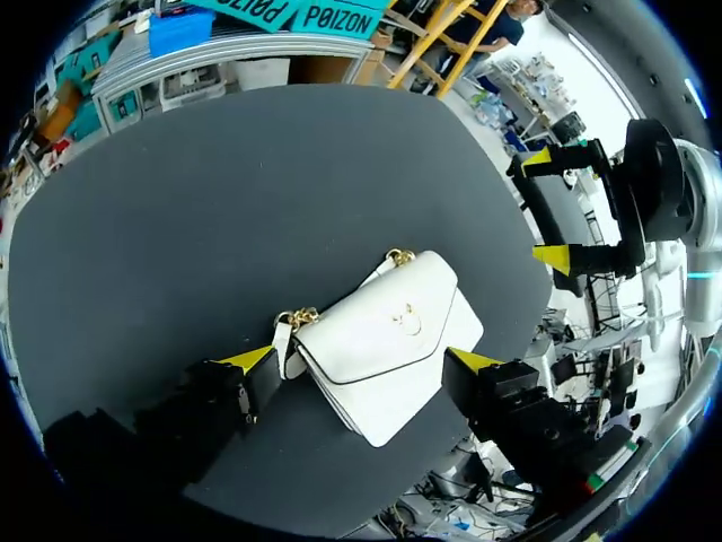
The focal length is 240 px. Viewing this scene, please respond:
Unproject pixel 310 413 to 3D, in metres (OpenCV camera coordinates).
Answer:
(-0.054, 0.157, 0.221)

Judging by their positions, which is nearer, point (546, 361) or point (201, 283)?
point (201, 283)

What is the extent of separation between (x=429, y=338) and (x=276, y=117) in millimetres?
391

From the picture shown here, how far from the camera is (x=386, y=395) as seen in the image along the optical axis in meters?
0.205

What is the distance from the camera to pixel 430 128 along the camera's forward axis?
49.3 cm

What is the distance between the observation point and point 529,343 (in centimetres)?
41.9

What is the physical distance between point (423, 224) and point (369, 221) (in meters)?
0.099

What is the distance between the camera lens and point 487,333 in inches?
14.39

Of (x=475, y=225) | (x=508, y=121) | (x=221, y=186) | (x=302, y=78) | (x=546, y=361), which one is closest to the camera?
(x=221, y=186)

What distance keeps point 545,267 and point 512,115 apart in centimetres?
411.3

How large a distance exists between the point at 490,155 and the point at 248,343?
3.446 meters

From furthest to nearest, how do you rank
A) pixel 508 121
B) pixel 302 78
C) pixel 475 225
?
pixel 508 121 > pixel 302 78 > pixel 475 225

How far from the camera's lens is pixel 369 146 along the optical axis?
37.6cm

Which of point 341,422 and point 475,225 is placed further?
point 475,225

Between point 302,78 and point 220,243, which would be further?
point 302,78

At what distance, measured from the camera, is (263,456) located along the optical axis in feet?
0.598

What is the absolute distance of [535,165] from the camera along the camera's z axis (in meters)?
0.192

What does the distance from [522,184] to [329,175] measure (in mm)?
944

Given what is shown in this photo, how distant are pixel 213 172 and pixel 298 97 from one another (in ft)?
0.756

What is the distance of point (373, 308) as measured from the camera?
0.234 metres

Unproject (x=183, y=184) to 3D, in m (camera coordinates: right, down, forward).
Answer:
(-0.225, -0.107, 0.228)

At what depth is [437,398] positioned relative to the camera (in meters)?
0.290

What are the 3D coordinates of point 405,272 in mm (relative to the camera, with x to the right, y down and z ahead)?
(51, 4, 267)
